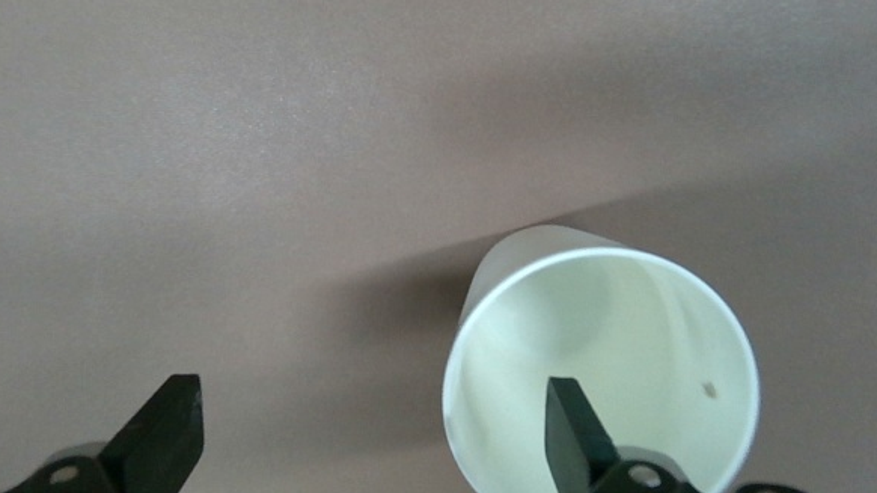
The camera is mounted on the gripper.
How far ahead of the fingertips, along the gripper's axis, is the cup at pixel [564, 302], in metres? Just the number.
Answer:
0.062
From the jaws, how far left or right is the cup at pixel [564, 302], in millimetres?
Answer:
right: 69
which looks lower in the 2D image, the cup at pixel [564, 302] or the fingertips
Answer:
the fingertips
